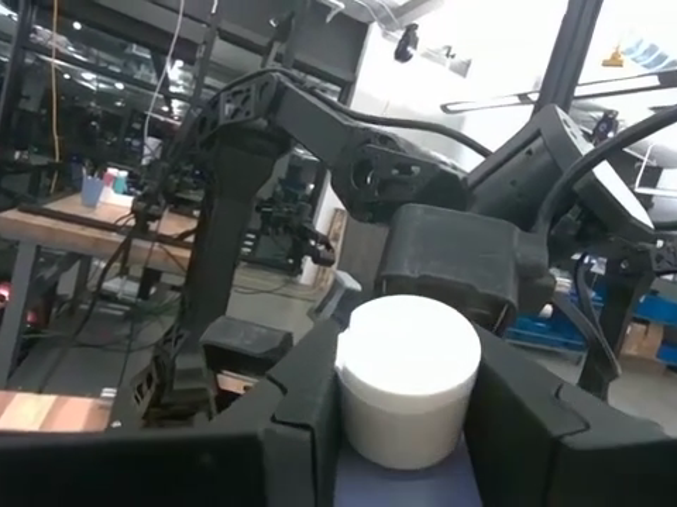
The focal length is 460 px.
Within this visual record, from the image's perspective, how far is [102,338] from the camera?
2298mm

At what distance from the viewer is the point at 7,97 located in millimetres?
3897

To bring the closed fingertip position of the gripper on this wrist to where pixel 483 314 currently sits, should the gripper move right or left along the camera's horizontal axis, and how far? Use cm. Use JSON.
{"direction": "right", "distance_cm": 3.3}

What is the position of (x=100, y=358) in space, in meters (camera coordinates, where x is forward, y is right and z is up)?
(2.125, -1.070, -0.476)

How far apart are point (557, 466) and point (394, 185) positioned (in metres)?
0.22

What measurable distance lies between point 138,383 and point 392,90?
4854 millimetres

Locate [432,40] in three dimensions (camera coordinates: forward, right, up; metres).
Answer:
(4.872, 1.018, 2.306)

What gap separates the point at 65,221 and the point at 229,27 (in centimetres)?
351.2

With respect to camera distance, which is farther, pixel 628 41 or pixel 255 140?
pixel 628 41

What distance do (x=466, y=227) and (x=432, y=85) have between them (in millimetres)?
5196

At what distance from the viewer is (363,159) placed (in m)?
0.28

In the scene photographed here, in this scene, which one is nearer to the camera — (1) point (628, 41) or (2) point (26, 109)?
(1) point (628, 41)

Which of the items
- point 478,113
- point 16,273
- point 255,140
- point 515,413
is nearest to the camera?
point 515,413

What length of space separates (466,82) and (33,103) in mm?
4109

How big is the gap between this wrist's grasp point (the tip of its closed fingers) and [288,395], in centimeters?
4.6

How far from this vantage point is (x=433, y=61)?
4899 mm

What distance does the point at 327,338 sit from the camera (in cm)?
9.4

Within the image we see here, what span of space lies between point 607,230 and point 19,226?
1.72 meters

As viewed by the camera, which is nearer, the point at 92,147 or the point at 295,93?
the point at 295,93

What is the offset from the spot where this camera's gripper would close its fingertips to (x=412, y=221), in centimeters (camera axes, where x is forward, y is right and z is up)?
(5.7, 1.0, 3.2)

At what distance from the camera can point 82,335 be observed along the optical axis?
2.27 metres

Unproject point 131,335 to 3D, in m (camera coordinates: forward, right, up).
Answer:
(2.398, -1.052, -0.423)

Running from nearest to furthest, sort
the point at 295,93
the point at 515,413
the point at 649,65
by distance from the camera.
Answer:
the point at 515,413
the point at 295,93
the point at 649,65

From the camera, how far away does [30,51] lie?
155.50 inches

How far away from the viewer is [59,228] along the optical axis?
1.53m

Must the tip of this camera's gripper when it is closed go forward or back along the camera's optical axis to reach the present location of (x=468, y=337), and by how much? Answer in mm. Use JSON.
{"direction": "back", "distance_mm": 19}

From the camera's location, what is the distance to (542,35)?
4.13 meters
